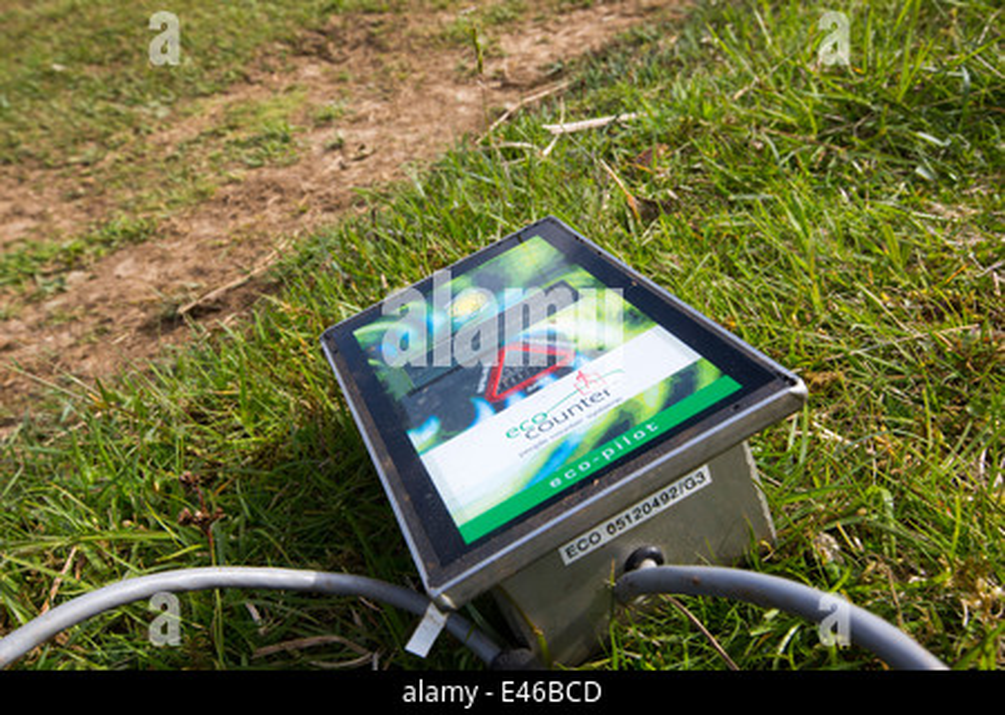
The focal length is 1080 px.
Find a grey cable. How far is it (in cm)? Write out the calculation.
Location: (780, 599)
Edges: (624, 575), (945, 666)
Size in the image = √((945 − 624)² + (666 − 575)²) = 334 px
Actual size ≈ 12.3 cm
Depth = focal length × actual size / size in the image = 1080 × 12.3 / 334 = 39.8 cm
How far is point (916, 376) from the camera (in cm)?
54.1
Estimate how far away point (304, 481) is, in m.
0.565
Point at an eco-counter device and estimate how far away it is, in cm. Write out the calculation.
Location: (559, 427)
Edges: (322, 342), (769, 517)
Size in the image = √((769 − 322)² + (517 − 342)²) = 480 px
Actual size ≈ 20.0 cm
Depth = focal length × actual size / size in the image = 1080 × 20.0 / 480 = 45.0 cm
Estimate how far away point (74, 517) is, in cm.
56.9
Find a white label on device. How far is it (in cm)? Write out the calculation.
Location: (635, 515)
Edges: (563, 557), (709, 472)
Size in the image = √((709 − 563)² + (557 − 472)²) = 169 px
Actual size ≈ 6.9 cm
Depth = focal length × actual size / size in the image = 1080 × 6.9 / 169 = 44.1 cm
